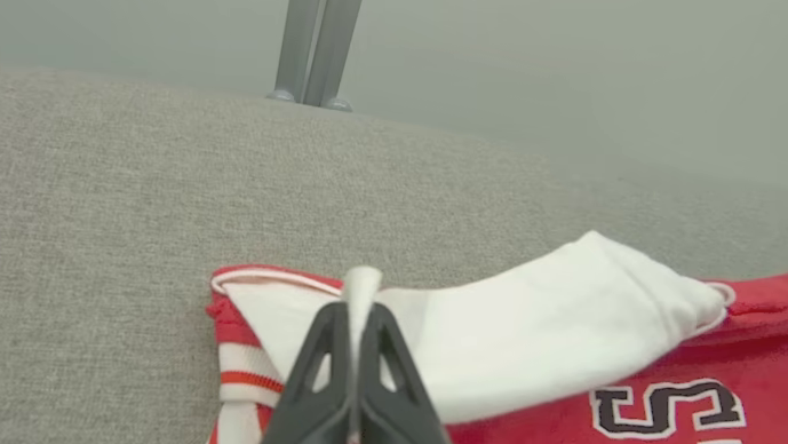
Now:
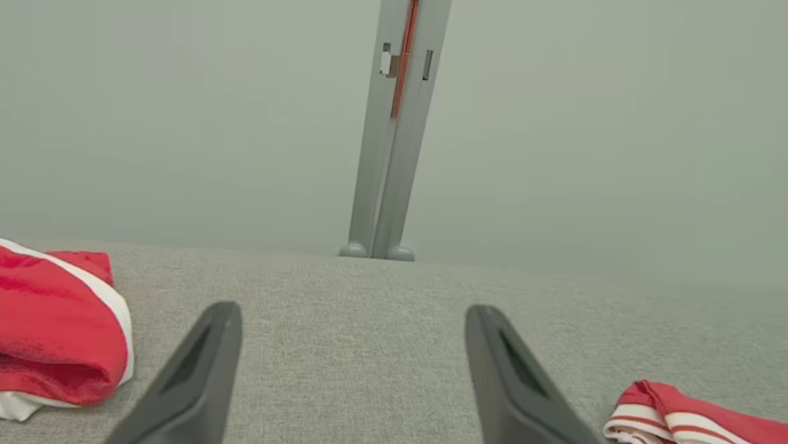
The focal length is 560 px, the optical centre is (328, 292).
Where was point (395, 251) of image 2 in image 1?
[330, 103]
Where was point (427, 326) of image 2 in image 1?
[355, 193]
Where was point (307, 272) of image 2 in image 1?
[203, 111]
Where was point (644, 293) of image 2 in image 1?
[615, 172]
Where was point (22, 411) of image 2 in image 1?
out of view
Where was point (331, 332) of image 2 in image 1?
[223, 192]
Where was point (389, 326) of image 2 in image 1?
[305, 190]
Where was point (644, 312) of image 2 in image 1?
[615, 195]
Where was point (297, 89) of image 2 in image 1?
out of view
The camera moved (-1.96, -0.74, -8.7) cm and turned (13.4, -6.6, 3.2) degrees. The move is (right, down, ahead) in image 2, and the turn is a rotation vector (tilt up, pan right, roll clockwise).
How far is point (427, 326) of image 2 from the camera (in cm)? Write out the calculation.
In image 1: (355, 193)
Lens distortion: small
Corrected for the turn = (355, 193) rotated by (-13.4, 6.6, -3.2) degrees = (418, 322)
Parallax in x = 418 - 427 = -9 px, too small to triangulate
Depth by eye ≈ 35.9 cm
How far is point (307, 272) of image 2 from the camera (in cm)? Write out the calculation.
In image 1: (203, 111)
Lens distortion: small
Corrected for the turn = (203, 111) rotated by (-13.4, 6.6, -3.2) degrees = (268, 255)
Parallax in x = 268 - 307 = -39 px
Pixels from centre = 268 - 328 = -60 px
Depth = (focal length · move right - pixels from centre · move ahead) / parallax = (560 · (-1.96) - (-60) · (-8.7)) / (-39) = (-1097.6 - 522) / (-39) = -1619.6 / (-39) = 41.5 cm
